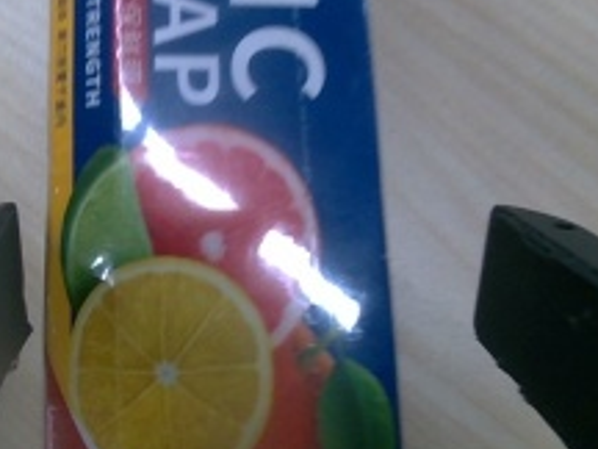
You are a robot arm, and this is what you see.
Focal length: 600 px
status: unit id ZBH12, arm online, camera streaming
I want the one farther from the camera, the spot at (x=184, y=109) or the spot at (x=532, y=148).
spot at (x=532, y=148)

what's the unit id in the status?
it's ZBH12

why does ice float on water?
ice floats because water expands as it freezes, making ice less dense than liquid water.

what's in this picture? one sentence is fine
a shiny blue package with citrus fruit pictures on it lies on a pale wood-grain surface between two dark gripper fingers.

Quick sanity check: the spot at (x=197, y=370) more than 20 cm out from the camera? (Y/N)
N

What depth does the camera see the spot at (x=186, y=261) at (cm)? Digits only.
8.4

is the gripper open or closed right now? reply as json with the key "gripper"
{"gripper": "open"}

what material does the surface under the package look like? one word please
wood

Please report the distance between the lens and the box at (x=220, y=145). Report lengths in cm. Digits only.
8.6

